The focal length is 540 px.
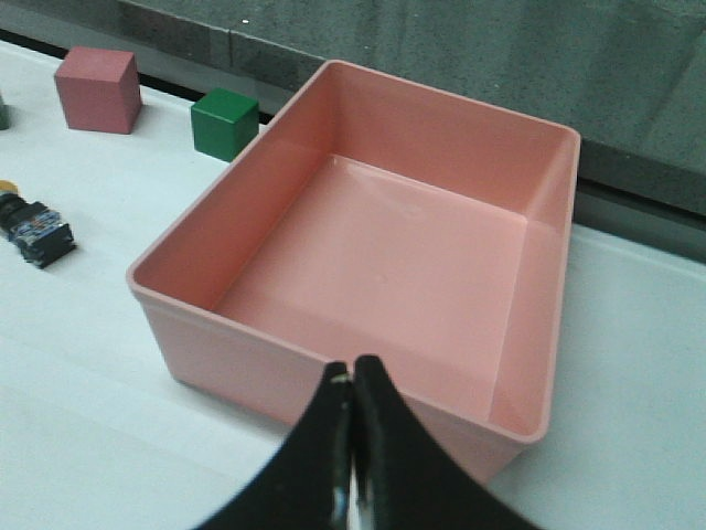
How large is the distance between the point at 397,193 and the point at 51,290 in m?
0.316

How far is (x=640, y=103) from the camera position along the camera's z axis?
0.567 metres

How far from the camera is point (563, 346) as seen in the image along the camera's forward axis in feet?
1.459

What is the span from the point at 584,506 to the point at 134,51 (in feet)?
1.966

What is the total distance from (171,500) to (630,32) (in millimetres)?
748

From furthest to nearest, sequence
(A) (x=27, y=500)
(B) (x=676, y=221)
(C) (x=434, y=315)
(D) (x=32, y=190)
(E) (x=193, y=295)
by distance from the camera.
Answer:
(B) (x=676, y=221), (D) (x=32, y=190), (C) (x=434, y=315), (E) (x=193, y=295), (A) (x=27, y=500)

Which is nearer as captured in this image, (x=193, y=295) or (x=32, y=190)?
(x=193, y=295)

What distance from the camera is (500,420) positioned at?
0.348 meters

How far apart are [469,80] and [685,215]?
0.803 ft

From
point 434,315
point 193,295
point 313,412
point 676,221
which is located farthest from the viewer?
point 676,221

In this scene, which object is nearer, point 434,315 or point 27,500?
point 27,500

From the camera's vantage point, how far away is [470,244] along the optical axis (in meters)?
0.508

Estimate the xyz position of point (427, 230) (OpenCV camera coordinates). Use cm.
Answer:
(7.4, -2.1, 51.3)

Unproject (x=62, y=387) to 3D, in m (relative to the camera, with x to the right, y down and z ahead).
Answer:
(-0.190, 0.089, 0.363)

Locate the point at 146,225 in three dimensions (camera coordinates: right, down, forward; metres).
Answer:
(-0.177, -0.023, 0.476)

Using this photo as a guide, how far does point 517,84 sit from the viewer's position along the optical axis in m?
0.558

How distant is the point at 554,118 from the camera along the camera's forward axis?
0.515 m

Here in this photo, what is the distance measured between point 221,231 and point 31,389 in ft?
0.523

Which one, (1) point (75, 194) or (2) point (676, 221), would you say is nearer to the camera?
(1) point (75, 194)

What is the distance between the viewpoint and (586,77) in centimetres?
59.4

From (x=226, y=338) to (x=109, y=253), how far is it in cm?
20.3

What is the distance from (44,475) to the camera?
32.3cm

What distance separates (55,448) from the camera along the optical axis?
0.335m
